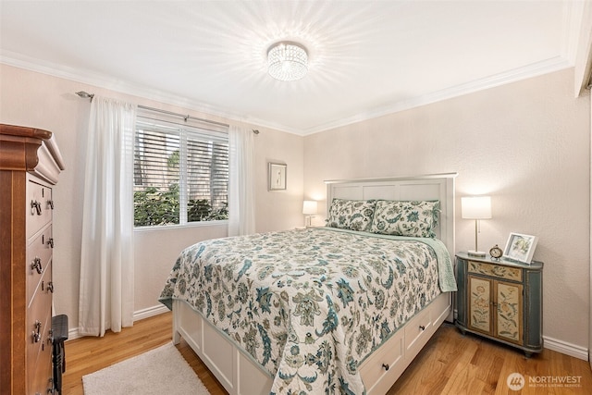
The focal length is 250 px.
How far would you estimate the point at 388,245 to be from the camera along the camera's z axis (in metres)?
2.14

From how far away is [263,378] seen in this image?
4.20ft

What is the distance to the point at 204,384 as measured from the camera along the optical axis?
1.76m

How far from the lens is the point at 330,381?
44.3 inches

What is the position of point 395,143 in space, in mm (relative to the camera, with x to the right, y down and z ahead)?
(1276, -688, 3238)

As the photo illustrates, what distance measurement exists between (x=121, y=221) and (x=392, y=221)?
2.80 metres

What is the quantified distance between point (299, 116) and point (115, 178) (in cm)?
239

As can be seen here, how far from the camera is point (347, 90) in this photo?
2799 mm

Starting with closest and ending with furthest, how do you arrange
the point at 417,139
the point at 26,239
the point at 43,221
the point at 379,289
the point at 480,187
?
the point at 26,239 → the point at 43,221 → the point at 379,289 → the point at 480,187 → the point at 417,139

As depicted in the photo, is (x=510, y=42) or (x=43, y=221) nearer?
(x=43, y=221)

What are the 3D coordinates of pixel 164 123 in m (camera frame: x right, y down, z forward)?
(-1.53, -0.86, 2.92)

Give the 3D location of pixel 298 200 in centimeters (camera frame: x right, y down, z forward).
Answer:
(4, 5, 440)

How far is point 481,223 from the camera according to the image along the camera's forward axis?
2547 millimetres

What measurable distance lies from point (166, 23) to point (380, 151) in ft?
8.79

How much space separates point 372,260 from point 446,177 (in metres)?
1.62

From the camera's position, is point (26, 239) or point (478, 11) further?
point (478, 11)

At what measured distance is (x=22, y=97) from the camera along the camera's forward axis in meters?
2.14

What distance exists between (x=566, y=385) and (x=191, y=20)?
3595mm

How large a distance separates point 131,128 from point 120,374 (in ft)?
7.18

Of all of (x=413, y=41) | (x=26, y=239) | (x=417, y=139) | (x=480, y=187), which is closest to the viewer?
(x=26, y=239)

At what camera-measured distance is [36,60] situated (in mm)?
2160

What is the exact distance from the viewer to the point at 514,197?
2354mm
